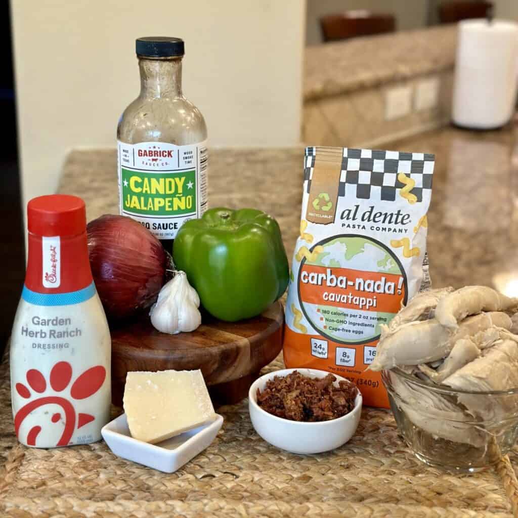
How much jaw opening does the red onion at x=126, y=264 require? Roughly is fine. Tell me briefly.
Close to 8 centimeters.

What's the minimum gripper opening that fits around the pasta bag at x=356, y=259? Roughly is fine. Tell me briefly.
Around 11 centimeters across.

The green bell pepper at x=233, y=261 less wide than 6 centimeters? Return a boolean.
false

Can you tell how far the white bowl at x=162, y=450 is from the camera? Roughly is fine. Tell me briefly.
91 centimeters from the camera.

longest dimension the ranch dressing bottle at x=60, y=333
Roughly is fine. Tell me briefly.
Best guess, 19 centimeters.

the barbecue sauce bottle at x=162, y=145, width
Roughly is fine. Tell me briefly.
8 centimeters or so.

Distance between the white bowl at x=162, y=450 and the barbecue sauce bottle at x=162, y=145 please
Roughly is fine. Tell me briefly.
Roughly 27 centimeters.

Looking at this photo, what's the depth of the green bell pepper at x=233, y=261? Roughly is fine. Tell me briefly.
Somewhere near 101 centimeters.

